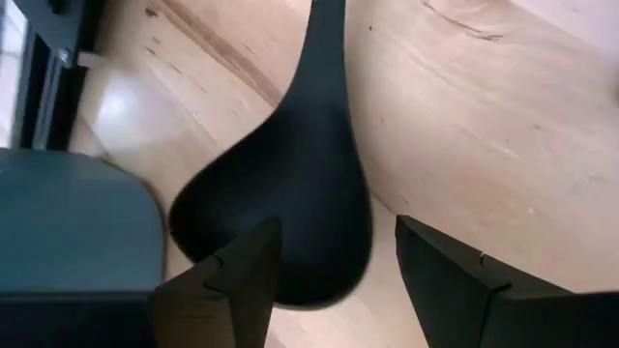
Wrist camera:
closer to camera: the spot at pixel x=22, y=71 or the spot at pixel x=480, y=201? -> spot at pixel x=480, y=201
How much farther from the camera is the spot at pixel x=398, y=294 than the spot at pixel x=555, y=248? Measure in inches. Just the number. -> 1.2
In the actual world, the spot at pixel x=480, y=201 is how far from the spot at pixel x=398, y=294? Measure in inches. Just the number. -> 2.1
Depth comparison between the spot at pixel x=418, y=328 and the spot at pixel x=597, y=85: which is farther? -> spot at pixel x=418, y=328
